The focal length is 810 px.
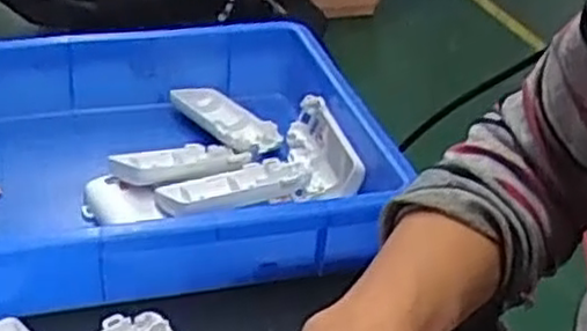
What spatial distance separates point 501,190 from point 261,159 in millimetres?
189

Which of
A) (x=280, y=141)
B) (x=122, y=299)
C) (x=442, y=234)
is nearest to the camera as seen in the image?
(x=442, y=234)

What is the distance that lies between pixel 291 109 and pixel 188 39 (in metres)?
0.104

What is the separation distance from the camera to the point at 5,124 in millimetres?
612

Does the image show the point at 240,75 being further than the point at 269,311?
Yes

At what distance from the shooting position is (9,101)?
612mm

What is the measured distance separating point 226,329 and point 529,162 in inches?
7.29

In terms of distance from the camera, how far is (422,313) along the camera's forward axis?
360 mm

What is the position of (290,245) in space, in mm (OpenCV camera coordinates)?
(-2, 45, 454)

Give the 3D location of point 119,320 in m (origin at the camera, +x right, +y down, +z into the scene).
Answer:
(-0.091, 0.081, 0.421)

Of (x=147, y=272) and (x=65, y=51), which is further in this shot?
(x=65, y=51)

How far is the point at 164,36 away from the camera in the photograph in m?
0.624

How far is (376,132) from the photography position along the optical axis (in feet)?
1.715

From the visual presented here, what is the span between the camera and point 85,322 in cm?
45.0

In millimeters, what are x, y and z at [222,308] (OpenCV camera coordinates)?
(-41, 82, 464)

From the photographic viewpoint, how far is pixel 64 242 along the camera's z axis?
16.04 inches

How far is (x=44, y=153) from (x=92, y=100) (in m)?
0.066

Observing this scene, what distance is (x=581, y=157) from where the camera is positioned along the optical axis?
0.400 m

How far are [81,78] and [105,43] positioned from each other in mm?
34

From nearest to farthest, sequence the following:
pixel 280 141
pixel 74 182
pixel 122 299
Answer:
pixel 122 299 → pixel 74 182 → pixel 280 141

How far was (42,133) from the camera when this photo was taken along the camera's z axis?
0.611 m

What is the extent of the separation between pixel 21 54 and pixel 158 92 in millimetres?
109

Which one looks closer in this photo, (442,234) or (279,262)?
(442,234)
